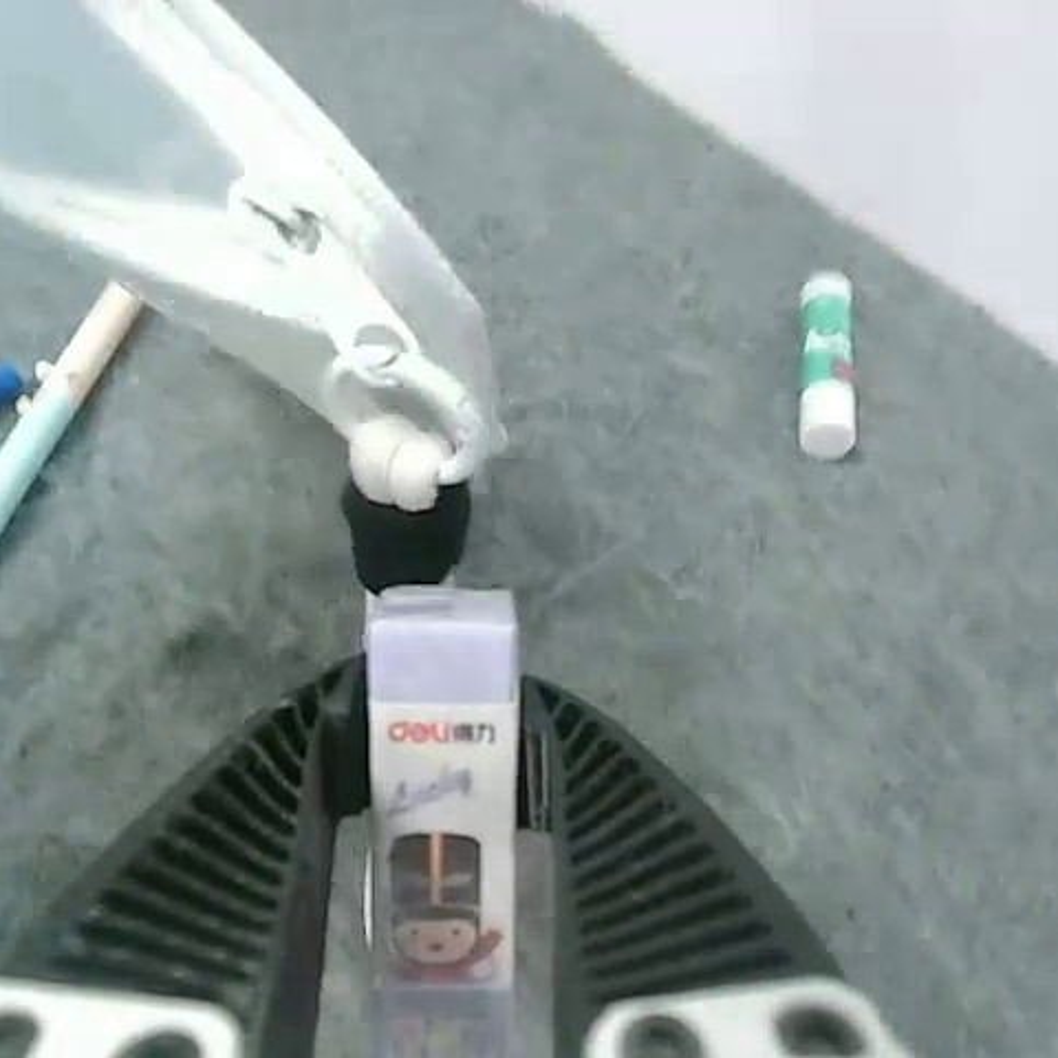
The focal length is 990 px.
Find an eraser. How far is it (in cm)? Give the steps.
Pixel: (441, 770)
Opposite edges: (371, 818), (516, 818)
Size in the image = 516 - 371 = 145 px
Physical size ≈ 1.8 cm
Depth = focal length · physical size / size in the image = 990 · 1.8 / 145 = 12.3 cm
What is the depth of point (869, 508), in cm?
36.2
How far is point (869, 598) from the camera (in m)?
0.34
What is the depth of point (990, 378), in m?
0.41
